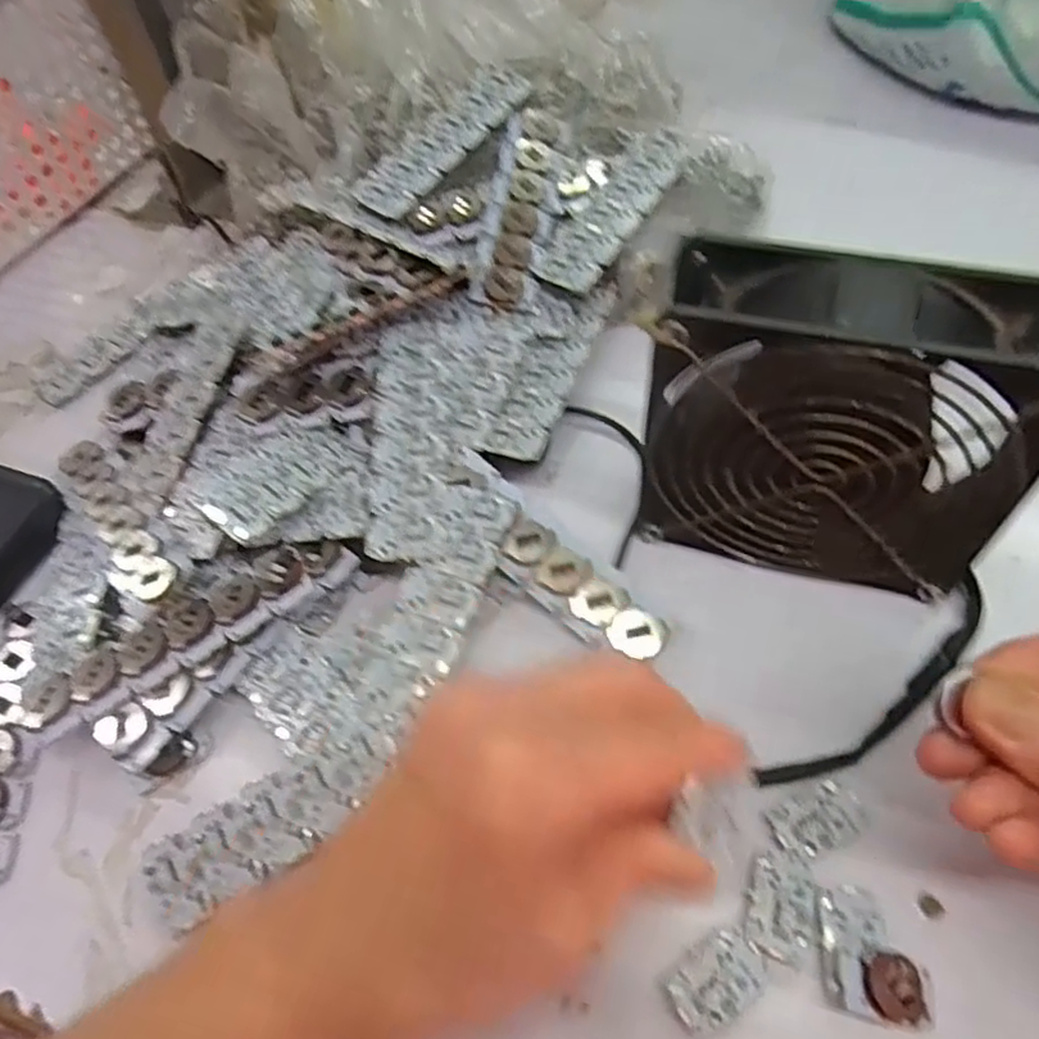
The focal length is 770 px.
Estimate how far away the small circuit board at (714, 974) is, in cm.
22.1
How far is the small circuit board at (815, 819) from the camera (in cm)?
24.3
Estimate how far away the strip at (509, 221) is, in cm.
36.1
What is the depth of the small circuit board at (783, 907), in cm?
23.0
